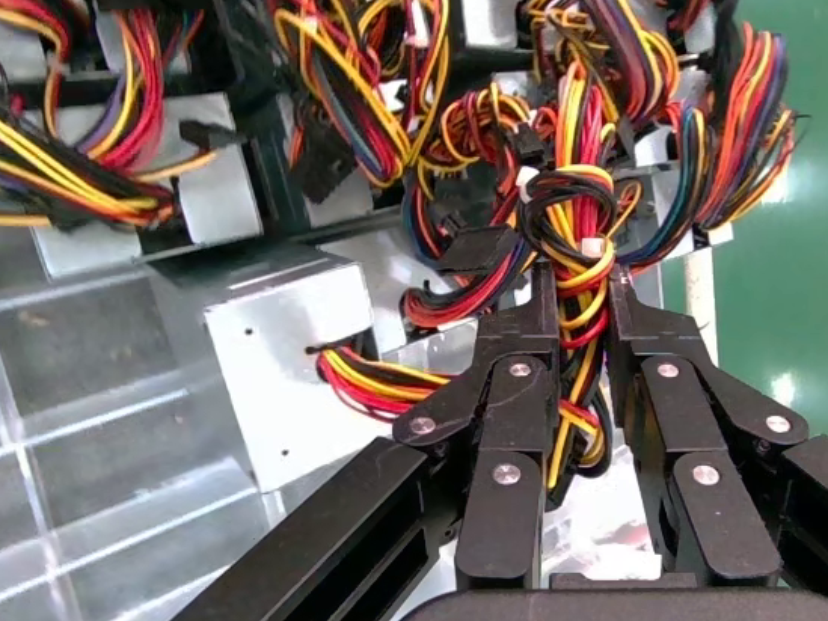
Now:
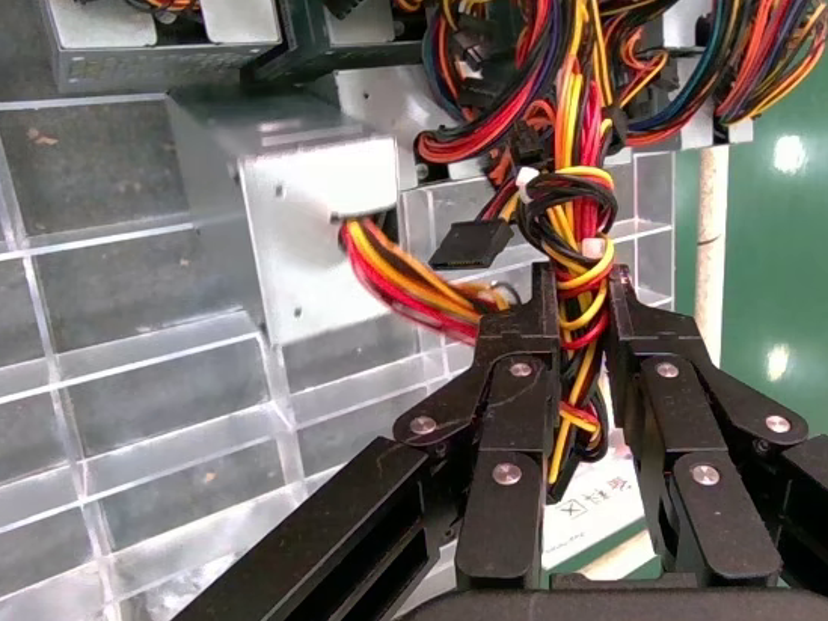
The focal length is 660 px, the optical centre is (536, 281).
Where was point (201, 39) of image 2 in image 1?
[184, 241]
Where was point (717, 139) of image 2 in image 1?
[698, 243]
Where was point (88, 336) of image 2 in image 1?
[84, 508]
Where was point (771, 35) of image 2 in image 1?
[741, 147]
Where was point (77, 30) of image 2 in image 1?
[63, 258]
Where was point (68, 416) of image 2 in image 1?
[67, 594]
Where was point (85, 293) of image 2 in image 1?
[80, 464]
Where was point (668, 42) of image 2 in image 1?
[643, 165]
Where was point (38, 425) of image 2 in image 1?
[36, 604]
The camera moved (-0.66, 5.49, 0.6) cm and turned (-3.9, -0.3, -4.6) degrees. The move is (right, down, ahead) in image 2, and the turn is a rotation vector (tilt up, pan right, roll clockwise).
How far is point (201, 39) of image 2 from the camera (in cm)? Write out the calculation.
In image 1: (184, 241)
Lens distortion: small
Without the rotation = (184, 241) rotated by (3.9, 0.3, 4.6) degrees = (192, 168)
Parallax in y = 168 - 39 = 129 px
Pixels from centre = 168 - 281 = -113 px
Depth = (focal length * move down - pixels from centre * move ahead) / parallax = (660 * 5.49 - (-113) * 0.6) / 129 = (3623.4 - (-67.8)) / 129 = 3691.2 / 129 = 28.6 cm
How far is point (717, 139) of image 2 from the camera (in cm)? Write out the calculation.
In image 1: (698, 243)
Lens distortion: small
Without the rotation = (698, 243) rotated by (3.9, 0.3, 4.6) degrees = (707, 211)
Parallax in y = 211 - 139 = 72 px
Pixels from centre = 211 - 281 = -70 px
Depth = (focal length * move down - pixels from centre * move ahead) / parallax = (660 * 5.49 - (-70) * 0.6) / 72 = (3623.4 - (-42)) / 72 = 3665.4 / 72 = 50.9 cm
